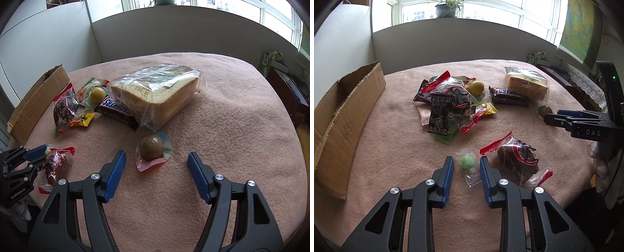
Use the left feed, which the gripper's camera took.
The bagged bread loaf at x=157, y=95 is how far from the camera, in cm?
11cm from the camera.
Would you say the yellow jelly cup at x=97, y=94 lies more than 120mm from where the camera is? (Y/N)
Y
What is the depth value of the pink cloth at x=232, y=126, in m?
Roughly 0.13m from the viewpoint.
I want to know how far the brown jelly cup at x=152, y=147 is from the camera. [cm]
It's roughly 12cm from the lens.
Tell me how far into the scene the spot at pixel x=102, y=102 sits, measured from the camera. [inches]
7in, roughly.
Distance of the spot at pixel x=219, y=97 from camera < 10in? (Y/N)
Y
